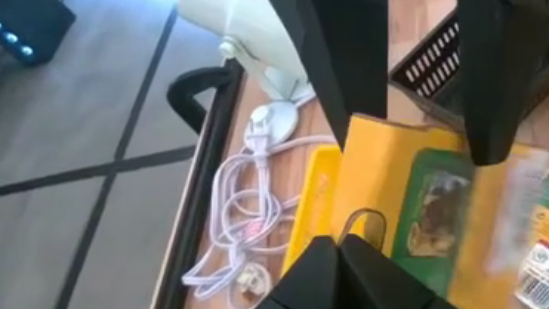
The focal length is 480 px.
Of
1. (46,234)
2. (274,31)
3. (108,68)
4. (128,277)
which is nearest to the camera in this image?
(274,31)

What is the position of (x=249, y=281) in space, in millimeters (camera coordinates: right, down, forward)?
(-20, 105, 392)

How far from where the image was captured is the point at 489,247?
0.123m

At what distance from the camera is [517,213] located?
0.125 m

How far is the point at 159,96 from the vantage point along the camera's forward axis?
7.872 feet

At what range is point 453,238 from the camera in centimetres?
11.7

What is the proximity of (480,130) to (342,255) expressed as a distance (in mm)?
44

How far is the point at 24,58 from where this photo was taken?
332.4cm

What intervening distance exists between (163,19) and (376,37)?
287.9 cm

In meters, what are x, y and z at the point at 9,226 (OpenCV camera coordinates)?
(-1.331, 0.366, 2.448)

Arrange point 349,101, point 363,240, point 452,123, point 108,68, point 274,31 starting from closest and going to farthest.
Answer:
point 363,240, point 349,101, point 452,123, point 274,31, point 108,68

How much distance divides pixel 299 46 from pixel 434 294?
8.5 cm

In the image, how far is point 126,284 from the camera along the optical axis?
1.789 m

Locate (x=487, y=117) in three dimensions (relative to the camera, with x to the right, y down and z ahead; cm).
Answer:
(4.7, -0.8, 10.4)

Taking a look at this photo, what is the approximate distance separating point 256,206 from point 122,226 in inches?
64.90

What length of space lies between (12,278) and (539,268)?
2.371m

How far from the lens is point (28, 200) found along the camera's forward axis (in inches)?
98.17

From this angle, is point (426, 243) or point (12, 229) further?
point (12, 229)

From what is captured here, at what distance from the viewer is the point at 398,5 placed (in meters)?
0.551

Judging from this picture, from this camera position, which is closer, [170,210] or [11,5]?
[170,210]

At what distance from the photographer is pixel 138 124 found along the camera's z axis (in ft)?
7.717

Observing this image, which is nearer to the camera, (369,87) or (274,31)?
(369,87)

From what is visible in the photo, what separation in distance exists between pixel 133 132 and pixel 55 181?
51.4 centimetres
